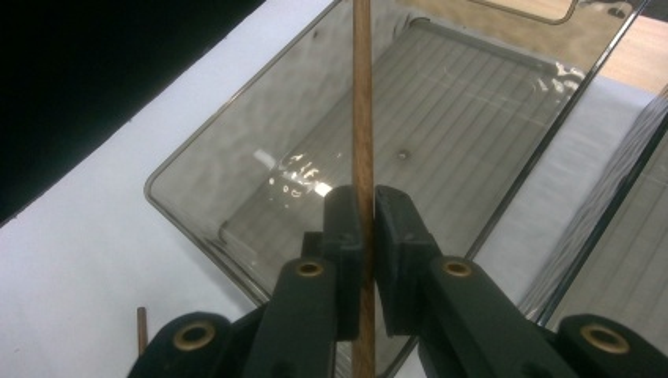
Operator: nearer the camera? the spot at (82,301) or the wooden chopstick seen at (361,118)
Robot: the wooden chopstick seen at (361,118)
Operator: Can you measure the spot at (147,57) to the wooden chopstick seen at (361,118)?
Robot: 339 mm
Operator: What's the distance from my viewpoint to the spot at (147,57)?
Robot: 345 mm
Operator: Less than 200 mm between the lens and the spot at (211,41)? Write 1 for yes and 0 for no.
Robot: 0
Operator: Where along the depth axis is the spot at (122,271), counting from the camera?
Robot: 250 mm
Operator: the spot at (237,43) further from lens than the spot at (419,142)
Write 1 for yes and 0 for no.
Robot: 1
